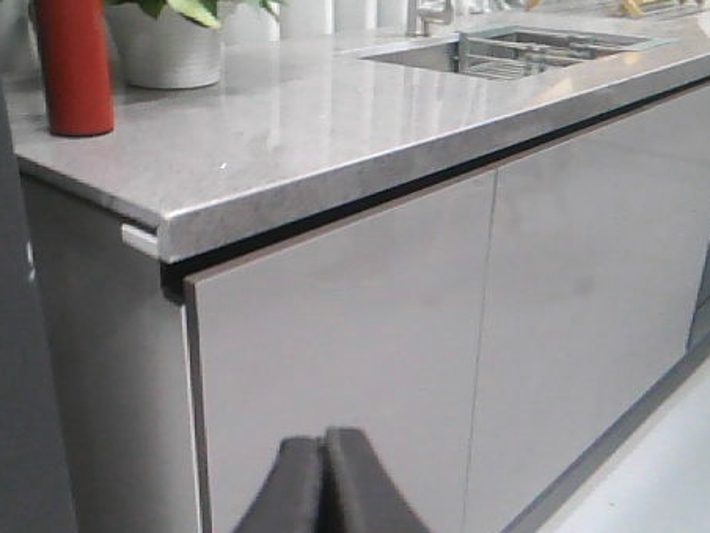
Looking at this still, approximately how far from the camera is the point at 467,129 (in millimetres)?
930

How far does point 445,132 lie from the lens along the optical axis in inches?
35.86

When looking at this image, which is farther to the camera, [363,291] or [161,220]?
[363,291]

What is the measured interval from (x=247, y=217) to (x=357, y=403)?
32.0cm

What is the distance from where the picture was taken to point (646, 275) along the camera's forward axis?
5.282ft

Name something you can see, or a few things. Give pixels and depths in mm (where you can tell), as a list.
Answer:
- red bottle (69, 19): 791 mm
- countertop (368, 115)
- sink (508, 49)

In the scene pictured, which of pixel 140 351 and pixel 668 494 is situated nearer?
pixel 140 351

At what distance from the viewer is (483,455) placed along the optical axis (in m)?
1.25

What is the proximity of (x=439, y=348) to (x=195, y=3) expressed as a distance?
54.6 cm

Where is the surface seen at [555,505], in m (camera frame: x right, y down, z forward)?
(0.429, 0.513, 1.676)

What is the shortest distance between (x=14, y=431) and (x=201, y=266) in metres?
0.24

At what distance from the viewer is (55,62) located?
810 mm

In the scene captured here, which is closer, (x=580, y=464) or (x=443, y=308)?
(x=443, y=308)

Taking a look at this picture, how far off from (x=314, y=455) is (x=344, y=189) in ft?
2.28

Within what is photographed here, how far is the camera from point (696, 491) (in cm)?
178.2

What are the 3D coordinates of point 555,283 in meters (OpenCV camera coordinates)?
(0.328, 0.028, 1.277)

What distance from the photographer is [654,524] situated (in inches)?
66.12

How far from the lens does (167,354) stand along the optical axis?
28.58 inches
